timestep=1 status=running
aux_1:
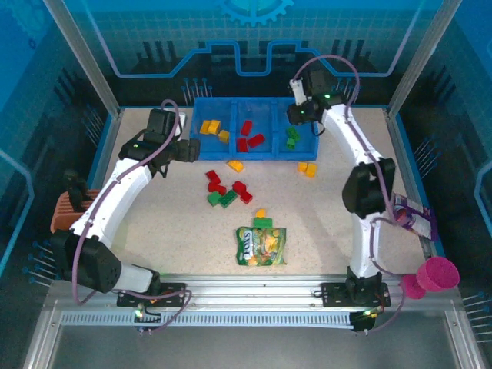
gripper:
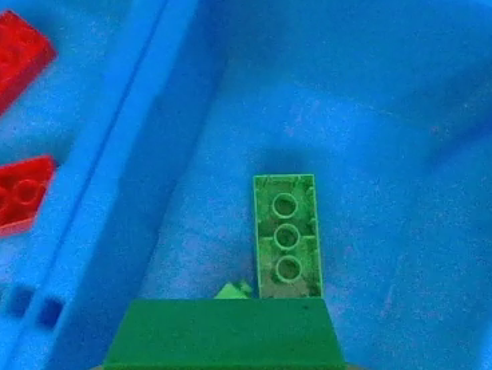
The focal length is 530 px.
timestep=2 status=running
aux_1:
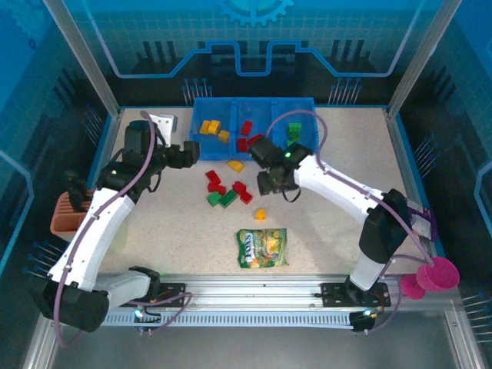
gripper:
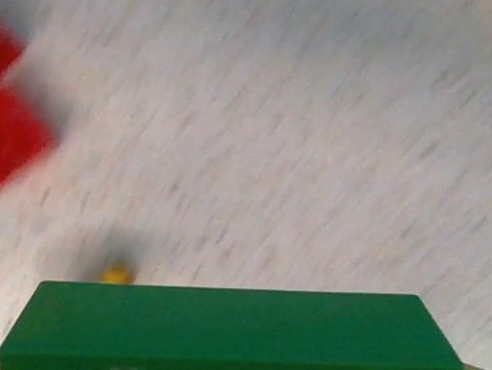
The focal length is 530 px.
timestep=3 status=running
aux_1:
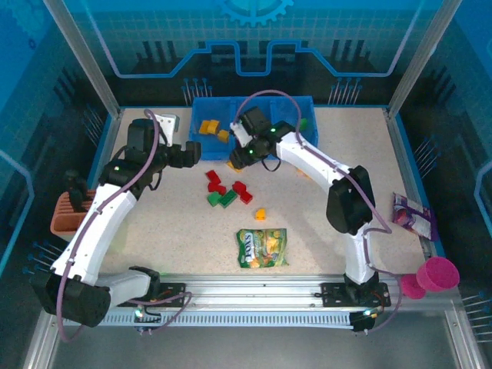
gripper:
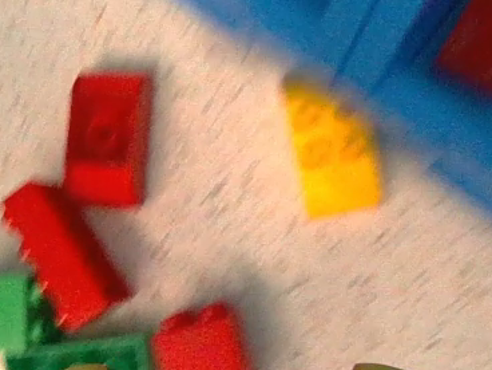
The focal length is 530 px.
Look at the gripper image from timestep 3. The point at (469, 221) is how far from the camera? Close to 22.2 cm.
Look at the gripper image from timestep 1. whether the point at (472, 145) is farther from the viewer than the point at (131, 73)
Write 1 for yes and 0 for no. 1
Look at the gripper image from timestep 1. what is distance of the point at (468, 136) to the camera 25.0 cm from the camera.
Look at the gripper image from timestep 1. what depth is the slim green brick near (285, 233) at That's 27.2 cm.
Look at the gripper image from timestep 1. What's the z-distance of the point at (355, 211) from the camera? That's 29.3 cm.
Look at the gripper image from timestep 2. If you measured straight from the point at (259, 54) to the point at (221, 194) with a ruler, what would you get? I'd say 6.4 cm.
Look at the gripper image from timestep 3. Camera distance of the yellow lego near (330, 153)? I'd say 21.4 cm.
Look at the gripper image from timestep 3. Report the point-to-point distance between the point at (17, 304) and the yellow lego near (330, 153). My estimate is 14.4 cm.
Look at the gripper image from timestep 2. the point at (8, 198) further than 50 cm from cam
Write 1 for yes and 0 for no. 0
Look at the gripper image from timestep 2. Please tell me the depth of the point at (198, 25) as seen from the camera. Looks like 22.6 cm.
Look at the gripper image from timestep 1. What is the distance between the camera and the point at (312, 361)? Roughly 6.7 cm.
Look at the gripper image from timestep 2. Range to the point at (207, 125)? Approximately 23.0 cm.
